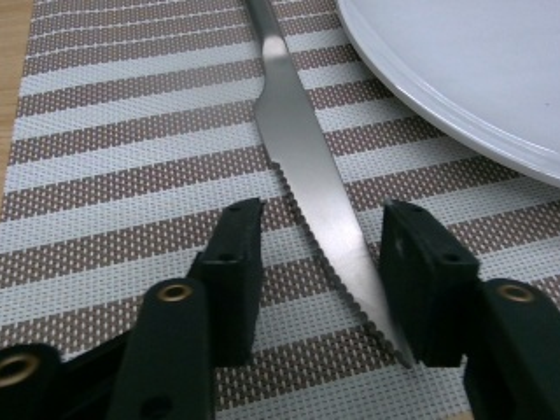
1. Depth of the surface at [331, 30] from the viewer in cm? Number only.
16.5
2. Depth of the serrated blade at [308, 165] from the viewer in cm? Number only.
12.5
3. Depth of the surface at [174, 244] from the viewer in cm? Number only.
11.6
4. Depth of the surface at [203, 83] from the viewer in cm? Number only.
15.0
5. Depth of the surface at [7, 32] from the viewer in cm? Number only.
16.7
6. Depth of the surface at [83, 158] from the viewer in cm? Number only.
13.2
